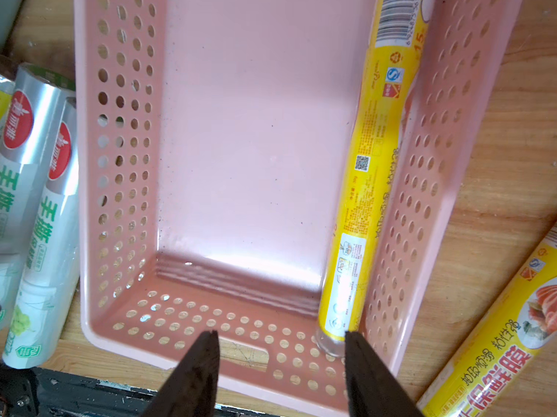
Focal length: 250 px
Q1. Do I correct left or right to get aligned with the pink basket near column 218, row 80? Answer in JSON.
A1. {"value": "left"}

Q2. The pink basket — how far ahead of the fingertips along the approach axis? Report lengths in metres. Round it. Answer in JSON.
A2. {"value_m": 0.19}

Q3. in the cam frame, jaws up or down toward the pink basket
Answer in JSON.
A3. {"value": "up"}

